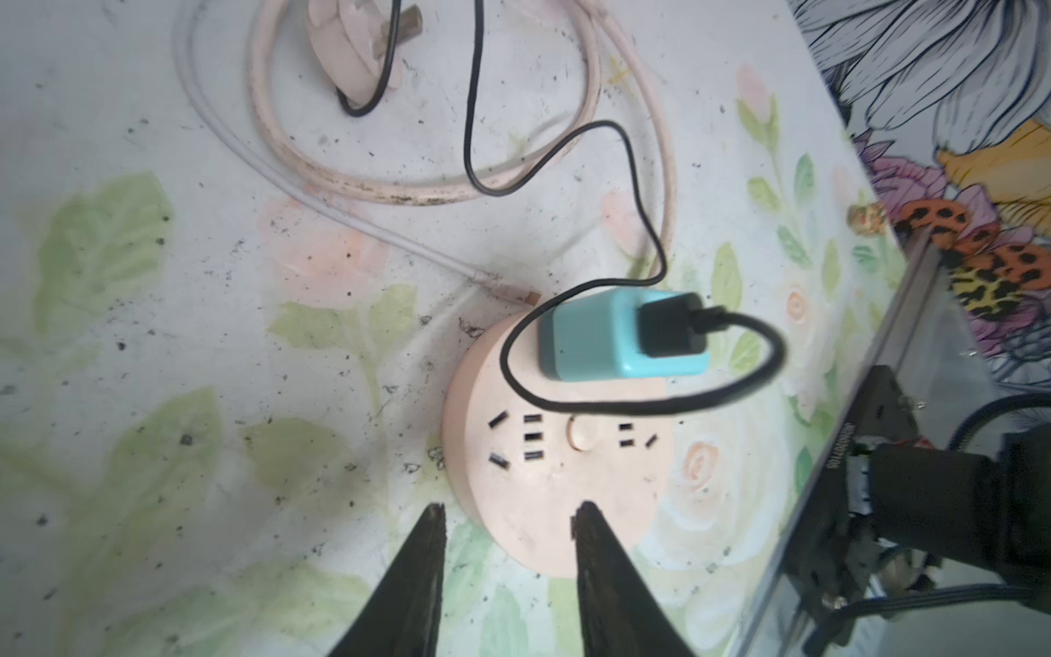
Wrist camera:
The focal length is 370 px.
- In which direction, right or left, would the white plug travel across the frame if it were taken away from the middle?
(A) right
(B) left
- B
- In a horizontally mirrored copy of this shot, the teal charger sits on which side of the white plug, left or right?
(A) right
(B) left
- B
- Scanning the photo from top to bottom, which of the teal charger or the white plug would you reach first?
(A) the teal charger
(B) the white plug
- B
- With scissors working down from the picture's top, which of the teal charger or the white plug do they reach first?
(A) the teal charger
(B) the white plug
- B
